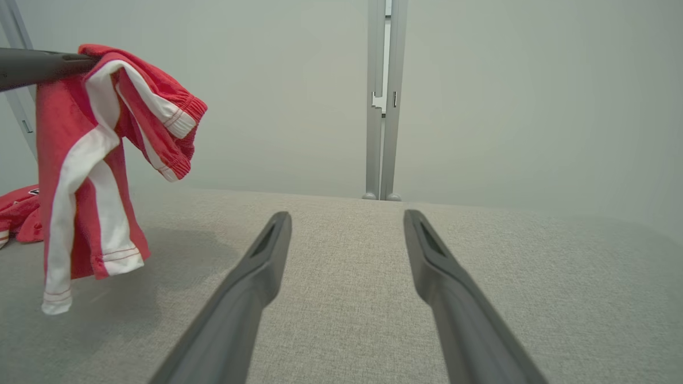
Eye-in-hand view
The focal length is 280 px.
Input: the point at (276, 19) vs the point at (326, 363), which is further away
Output: point at (276, 19)
Input: Say how much deeper the point at (566, 259) sits than the point at (394, 306). Measure in centimetres. Round it. Digits only.
Output: 6
Input: Check whether the distance from the camera to the point at (502, 84) exceeds 90 cm. (Y/N)
Output: N.
